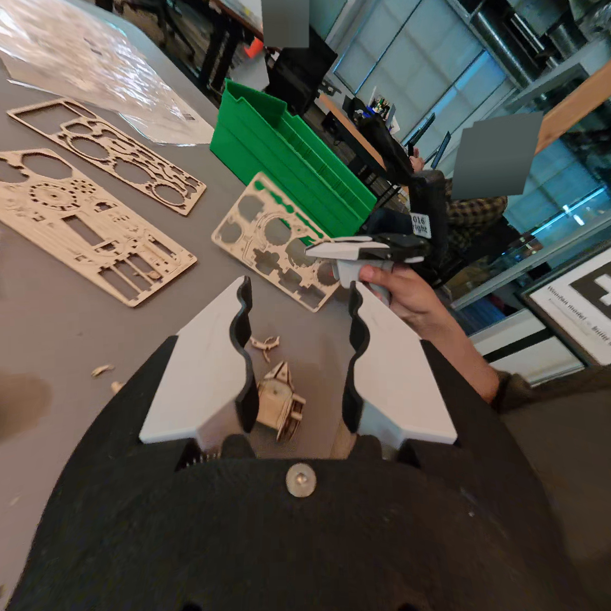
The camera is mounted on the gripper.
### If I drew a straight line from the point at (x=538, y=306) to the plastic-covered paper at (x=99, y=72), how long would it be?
0.959 m

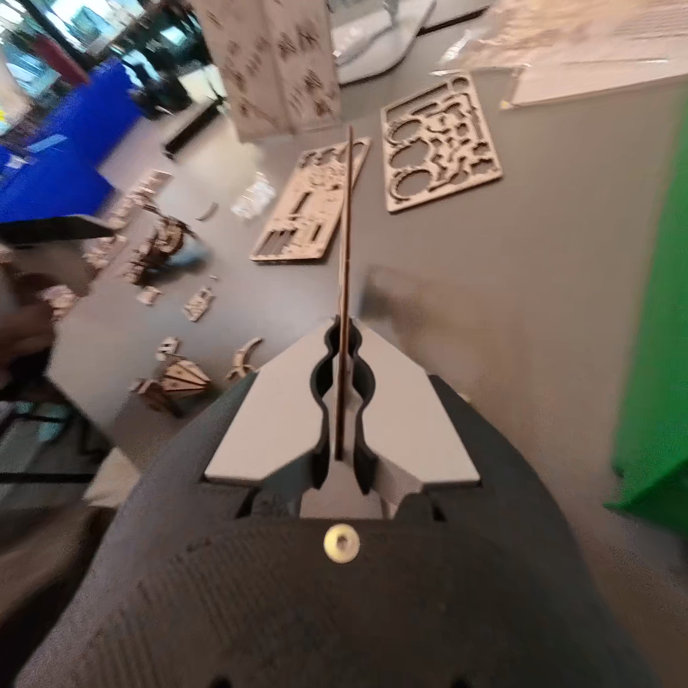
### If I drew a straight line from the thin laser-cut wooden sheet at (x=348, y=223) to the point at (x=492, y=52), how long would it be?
0.324 m

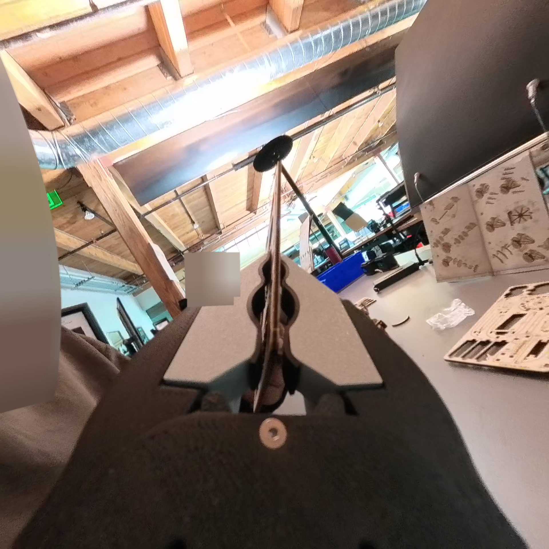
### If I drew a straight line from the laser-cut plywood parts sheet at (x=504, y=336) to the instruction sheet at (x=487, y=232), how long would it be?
0.217 m

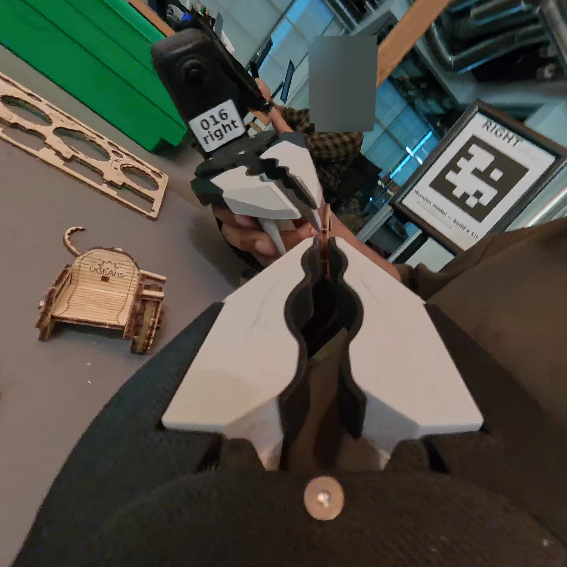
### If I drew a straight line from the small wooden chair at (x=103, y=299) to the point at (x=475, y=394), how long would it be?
0.168 m

